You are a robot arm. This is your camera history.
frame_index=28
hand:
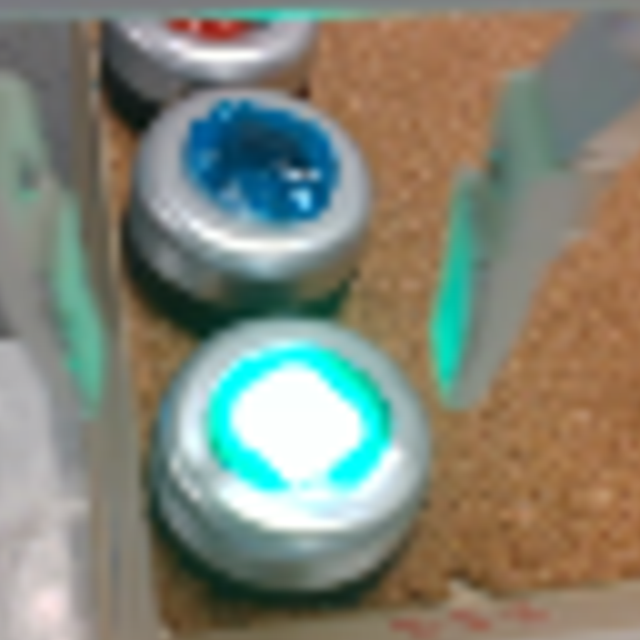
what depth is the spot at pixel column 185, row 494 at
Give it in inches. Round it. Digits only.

10

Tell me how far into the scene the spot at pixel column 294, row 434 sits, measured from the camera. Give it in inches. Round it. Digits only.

10

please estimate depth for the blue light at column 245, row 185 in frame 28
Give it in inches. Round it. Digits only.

11

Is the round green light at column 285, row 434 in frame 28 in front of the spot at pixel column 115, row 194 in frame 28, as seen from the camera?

Yep

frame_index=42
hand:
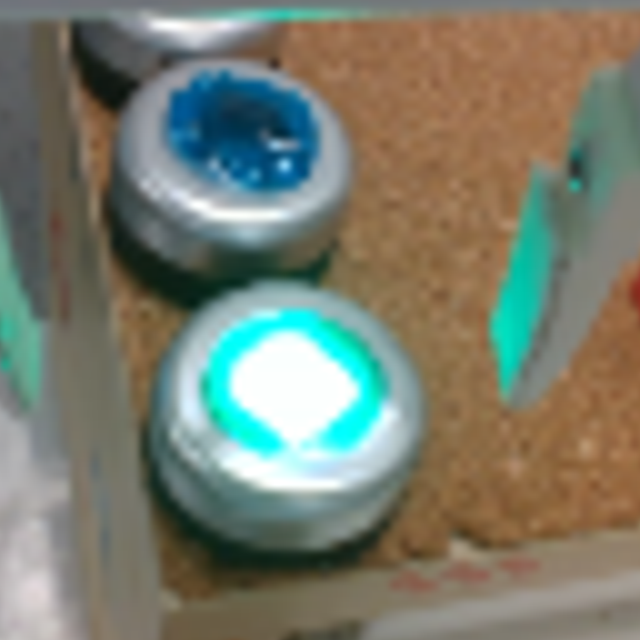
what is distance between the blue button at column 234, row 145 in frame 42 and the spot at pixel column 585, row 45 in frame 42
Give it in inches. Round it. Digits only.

7

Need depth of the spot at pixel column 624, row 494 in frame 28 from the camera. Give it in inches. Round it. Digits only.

12

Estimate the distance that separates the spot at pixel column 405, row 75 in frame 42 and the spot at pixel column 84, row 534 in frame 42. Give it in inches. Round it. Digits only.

13

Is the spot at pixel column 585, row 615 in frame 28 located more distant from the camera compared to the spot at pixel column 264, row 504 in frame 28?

Yep

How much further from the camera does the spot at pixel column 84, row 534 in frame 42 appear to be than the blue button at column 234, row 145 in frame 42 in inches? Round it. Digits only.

12

